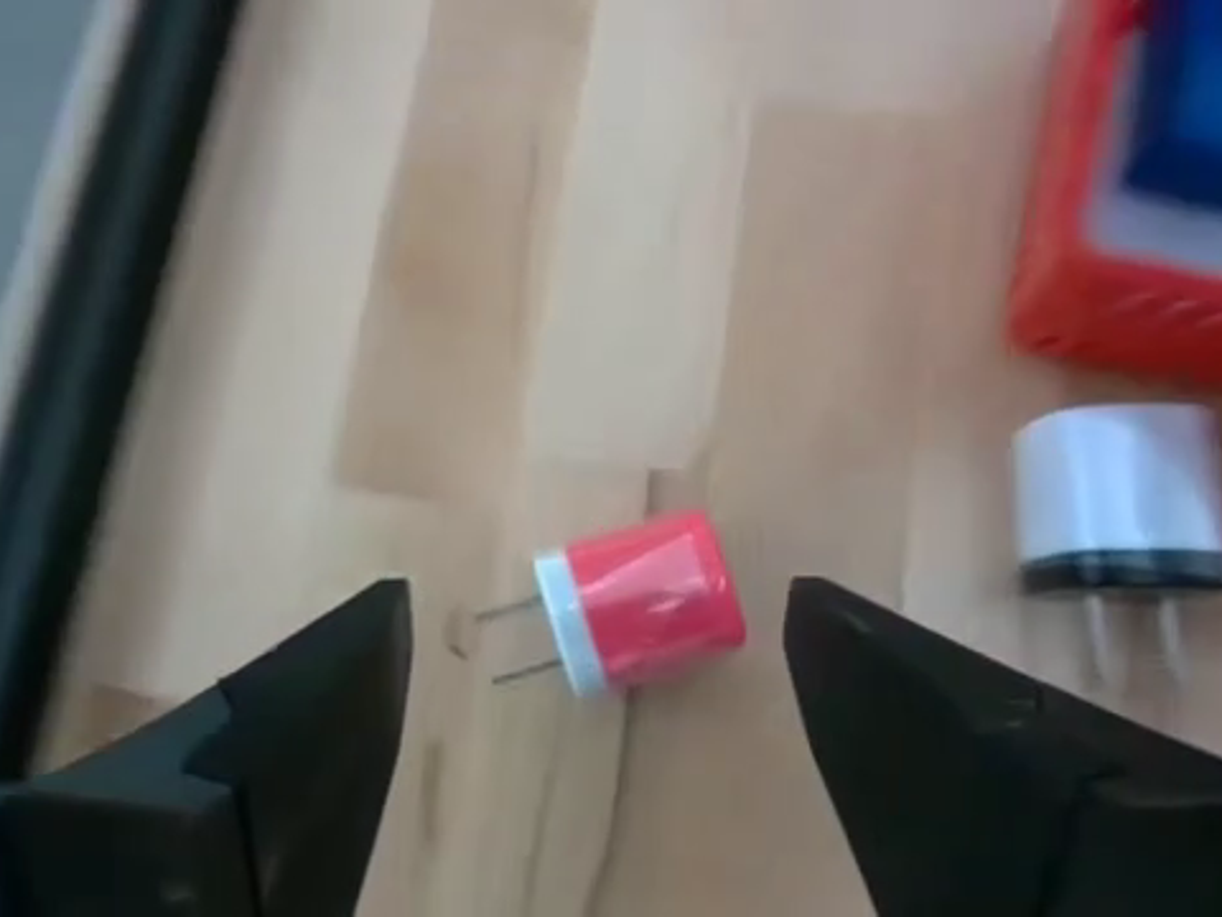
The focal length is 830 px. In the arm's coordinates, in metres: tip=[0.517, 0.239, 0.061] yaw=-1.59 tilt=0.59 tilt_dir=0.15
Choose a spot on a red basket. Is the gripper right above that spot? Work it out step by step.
Red basket: pixel (1118, 314)
Where the gripper would land: (612, 624)
Gap right in the image ~ 0.096 m
Gap up in the image ~ 0.056 m
Image right, in the arm's axes = (cos(yaw), sin(yaw)) = (cos(-1.59), sin(-1.59)) = (-0.019, -1.000)
Image up, in the arm's axes = (-sin(yaw), cos(yaw)) = (1.000, -0.019)
Move = gap right * image right + gap up * image up = 0.096 * (-0.019, -1.000) + 0.056 * (1.000, -0.019) = (0.054, -0.097) m
Target = tip + move = (0.517, 0.239) + (0.054, -0.097) = (0.571, 0.142) m
Distance to move = sqrt(0.054**2 + (-0.097)**2) = 0.111 m
Lined up (within 0.02 m)? 0.111 >= 0.02, so no
